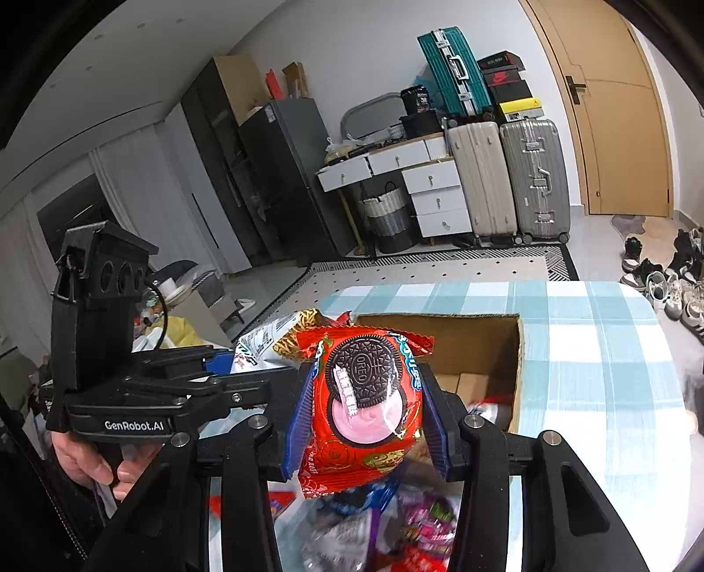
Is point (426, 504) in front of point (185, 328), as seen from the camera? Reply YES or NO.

YES

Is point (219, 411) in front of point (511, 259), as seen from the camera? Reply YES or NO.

YES

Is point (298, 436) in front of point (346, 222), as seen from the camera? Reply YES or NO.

YES

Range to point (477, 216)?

It's roughly 1496 mm from the lens.

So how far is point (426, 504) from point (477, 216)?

1634 mm or so.

